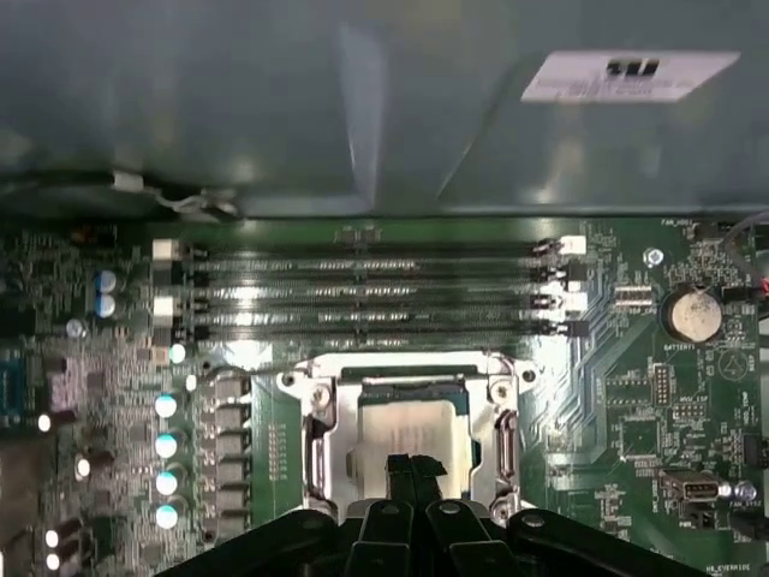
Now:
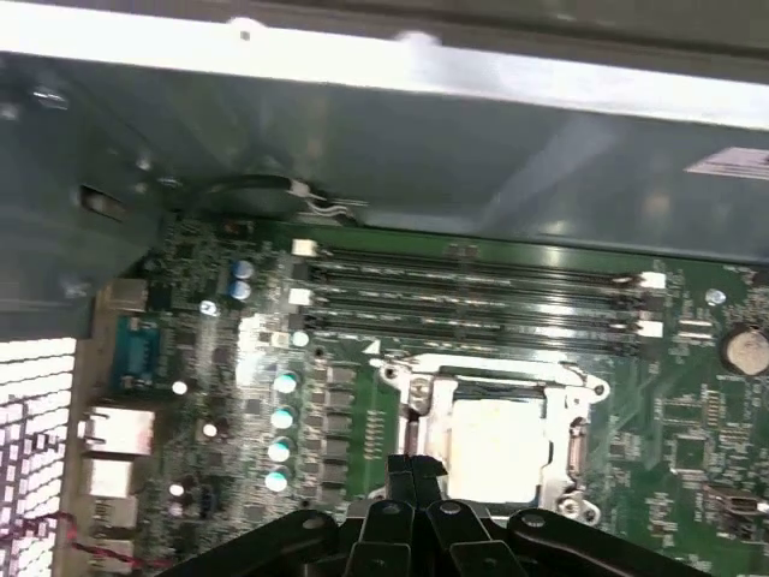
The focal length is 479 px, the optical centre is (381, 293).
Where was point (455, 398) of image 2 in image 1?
[363, 403]
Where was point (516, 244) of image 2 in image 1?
[418, 220]
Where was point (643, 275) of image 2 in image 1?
[562, 241]
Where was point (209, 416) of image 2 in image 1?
[90, 450]
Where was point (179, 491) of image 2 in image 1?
[54, 540]
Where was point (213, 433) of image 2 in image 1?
[86, 471]
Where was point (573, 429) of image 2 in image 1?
[501, 424]
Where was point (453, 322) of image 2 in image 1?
[354, 316]
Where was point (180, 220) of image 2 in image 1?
[35, 233]
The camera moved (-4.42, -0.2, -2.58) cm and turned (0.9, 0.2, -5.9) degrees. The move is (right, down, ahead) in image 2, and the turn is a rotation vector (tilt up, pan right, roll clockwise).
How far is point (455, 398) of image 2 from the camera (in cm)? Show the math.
Match in image 1: (363, 403)
Lens distortion: small
With the camera's turn undone = (363, 403) rotated by (-0.9, -0.2, 5.9) degrees = (350, 408)
Shift in x = 350 - 455 = -105 px
Pixels from centre = 350 - 381 = -31 px
Depth = (focal length · move right - pixels from centre · move ahead) / shift = (479 · (-4.42) - (-31) · (-2.58)) / (-105) = (-2117.18 - 79.98) / (-105) = -2197.16 / (-105) = 20.9 cm
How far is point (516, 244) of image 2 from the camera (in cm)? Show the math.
Match in image 1: (418, 220)
Lens distortion: small
With the camera's turn undone = (418, 220) rotated by (-0.9, -0.2, 5.9) degrees = (423, 232)
Shift in x = 423 - 516 = -93 px
Pixels from centre = 423 - 381 = 42 px
Depth = (focal length · move right - pixels from centre · move ahead) / shift = (479 · (-4.42) - 42 · (-2.58)) / (-93) = (-2117.18 - (-108.36)) / (-93) = -2008.82 / (-93) = 21.6 cm
